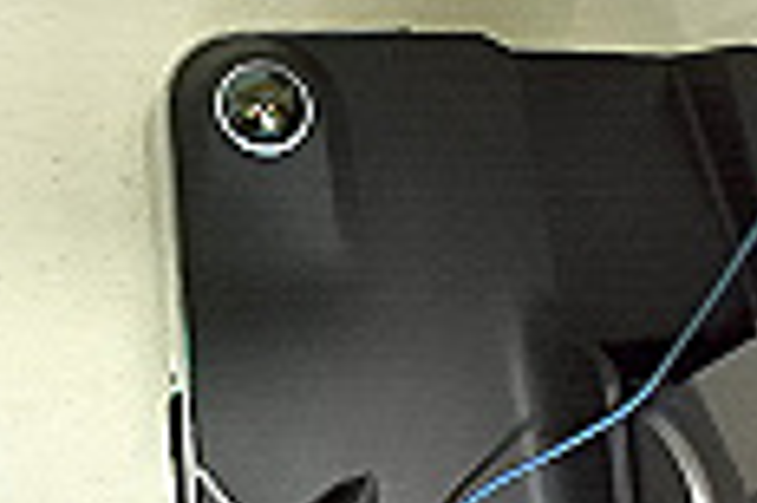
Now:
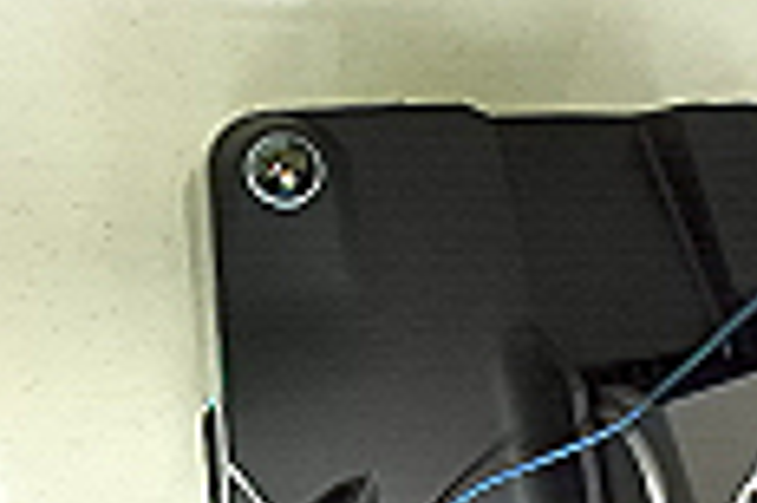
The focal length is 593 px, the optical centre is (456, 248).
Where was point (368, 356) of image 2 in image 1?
[366, 333]
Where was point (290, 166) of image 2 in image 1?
[271, 104]
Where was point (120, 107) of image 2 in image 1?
[66, 21]
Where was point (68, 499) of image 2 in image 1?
[19, 469]
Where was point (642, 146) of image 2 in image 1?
[676, 92]
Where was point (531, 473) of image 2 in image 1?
[553, 471]
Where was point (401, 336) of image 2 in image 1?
[404, 310]
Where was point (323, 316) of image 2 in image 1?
[311, 286]
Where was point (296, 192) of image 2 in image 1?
[279, 137]
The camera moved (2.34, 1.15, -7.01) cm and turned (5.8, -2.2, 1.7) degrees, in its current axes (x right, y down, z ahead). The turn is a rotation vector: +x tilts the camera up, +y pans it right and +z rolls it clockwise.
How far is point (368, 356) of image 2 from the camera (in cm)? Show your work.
Same point in image 1: (366, 333)
Lens distortion: small
Without the rotation = (366, 333) rotated by (-5.8, 2.2, -1.7) degrees = (391, 397)
Parallax in y = 397 - 356 = 41 px
Pixels from centre = 397 - 248 = 149 px
Depth = (focal length * move down - pixels from centre * move ahead) / parallax = (593 * 1.15 - 149 * (-7.01)) / 41 = (681.95 - (-1044.49)) / 41 = 1726.44 / 41 = 42.1 cm
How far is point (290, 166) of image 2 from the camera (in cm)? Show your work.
Same point in image 1: (271, 104)
Lens distortion: small
Without the rotation = (271, 104) rotated by (-5.8, 2.2, -1.7) degrees = (296, 172)
Parallax in x = 296 - 290 = 6 px, too small to triangulate
Estimated depth ~ 42.0 cm
